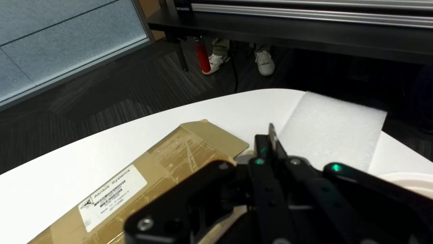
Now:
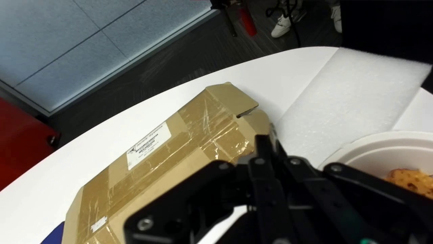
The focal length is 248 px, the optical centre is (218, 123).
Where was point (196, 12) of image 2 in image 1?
[123, 41]
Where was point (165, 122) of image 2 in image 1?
[132, 164]
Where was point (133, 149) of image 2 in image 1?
[89, 202]
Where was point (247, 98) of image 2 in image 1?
[234, 138]
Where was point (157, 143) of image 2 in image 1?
[127, 192]
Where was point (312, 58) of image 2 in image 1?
[281, 99]
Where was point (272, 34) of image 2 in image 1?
[203, 71]
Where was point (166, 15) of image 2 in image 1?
[88, 40]
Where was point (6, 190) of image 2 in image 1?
out of view
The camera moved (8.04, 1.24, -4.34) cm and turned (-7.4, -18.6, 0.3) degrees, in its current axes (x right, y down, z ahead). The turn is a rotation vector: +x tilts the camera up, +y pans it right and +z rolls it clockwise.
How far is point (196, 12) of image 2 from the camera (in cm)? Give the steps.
In image 1: (123, 41)
Lens distortion: small
Without the rotation = (123, 41) rotated by (7.4, 18.6, -0.3) degrees = (205, 11)
Shift in x = 205 − 196 = 9 px, too small to triangulate
Depth by eye ≈ 239.2 cm
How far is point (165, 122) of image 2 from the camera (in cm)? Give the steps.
In image 1: (132, 164)
Lens distortion: small
Without the rotation = (132, 164) rotated by (7.4, 18.6, -0.3) degrees = (216, 130)
Shift in x = 216 − 165 = 51 px
Pixels from centre = 216 − 218 = -2 px
Depth = (focal length × move right − pixels from centre × move ahead) / shift = (248 × 8.04 − (-2) × (-4.34)) / 51 = (1993.92 − 8.68) / 51 = 1985.24 / 51 = 38.9 cm
